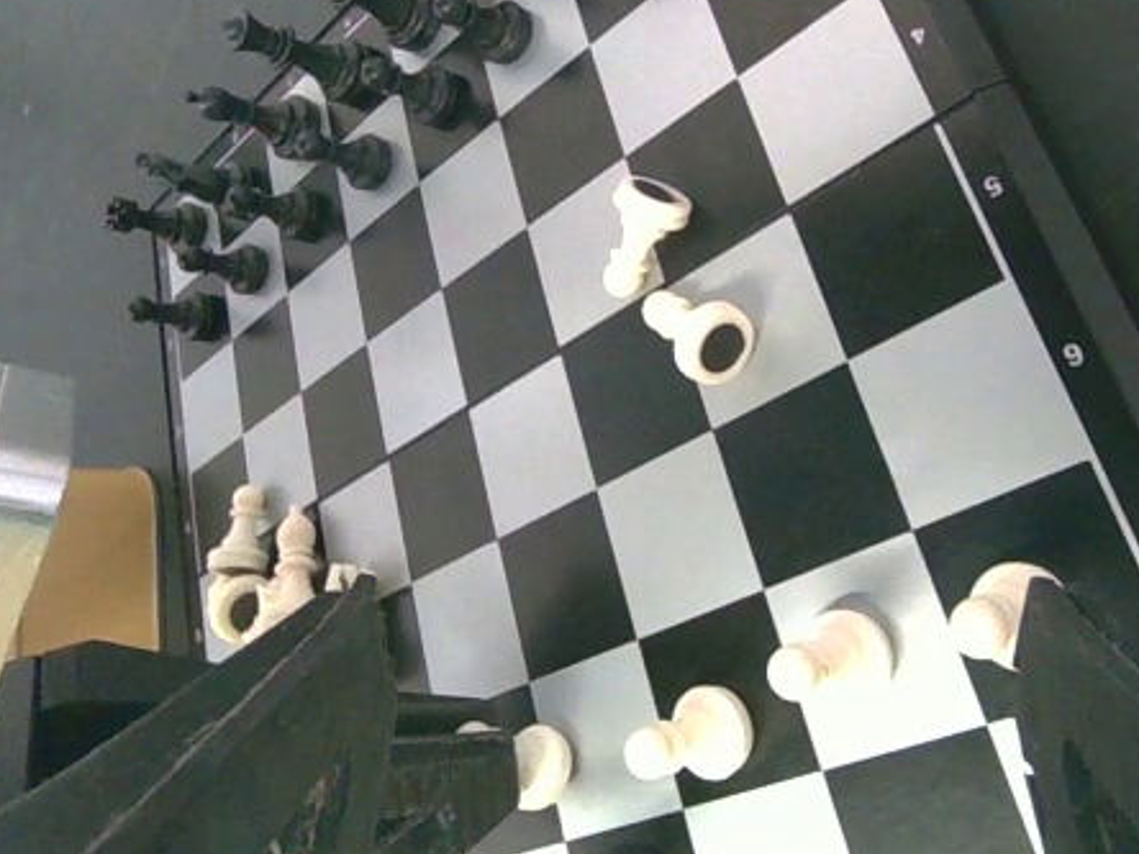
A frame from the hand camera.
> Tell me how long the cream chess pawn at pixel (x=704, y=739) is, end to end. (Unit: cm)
2.0
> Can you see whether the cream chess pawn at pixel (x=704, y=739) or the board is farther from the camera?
board
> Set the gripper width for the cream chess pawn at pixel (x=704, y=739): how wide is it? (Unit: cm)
1.4
